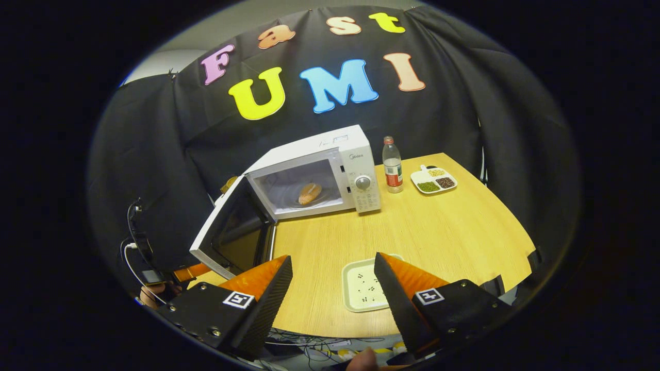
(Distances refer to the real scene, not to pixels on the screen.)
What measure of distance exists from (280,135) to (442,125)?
2.978 ft

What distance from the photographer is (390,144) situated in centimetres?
48.3

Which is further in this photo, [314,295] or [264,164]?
[264,164]

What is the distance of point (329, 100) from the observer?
0.712 meters

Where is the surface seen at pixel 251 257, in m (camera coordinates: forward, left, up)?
(0.366, 0.208, -0.203)

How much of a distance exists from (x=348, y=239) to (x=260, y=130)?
75.9 centimetres

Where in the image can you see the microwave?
(330, 170)

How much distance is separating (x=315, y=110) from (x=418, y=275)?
842 millimetres

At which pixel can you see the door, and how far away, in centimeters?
[232, 232], 33.6 centimeters

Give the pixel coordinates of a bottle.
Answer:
(393, 166)

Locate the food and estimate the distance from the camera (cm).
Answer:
[309, 194], 60.5 cm

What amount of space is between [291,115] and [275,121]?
9.4 centimetres

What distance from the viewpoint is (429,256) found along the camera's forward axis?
0.310 m

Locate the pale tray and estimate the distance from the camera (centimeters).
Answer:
(363, 286), 30.8 centimeters

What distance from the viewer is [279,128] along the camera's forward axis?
0.785m

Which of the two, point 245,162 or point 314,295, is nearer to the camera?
point 314,295

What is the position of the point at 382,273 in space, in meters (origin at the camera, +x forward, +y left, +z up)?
(0.114, -0.042, -0.078)

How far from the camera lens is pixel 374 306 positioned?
25.0cm

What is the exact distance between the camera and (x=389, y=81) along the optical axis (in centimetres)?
63.4

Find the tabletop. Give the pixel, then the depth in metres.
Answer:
[438,226], 0.374 metres

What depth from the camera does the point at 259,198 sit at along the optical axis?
544mm

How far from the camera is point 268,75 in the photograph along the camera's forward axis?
2.032 feet

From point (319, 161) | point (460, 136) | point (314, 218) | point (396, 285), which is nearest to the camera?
point (396, 285)
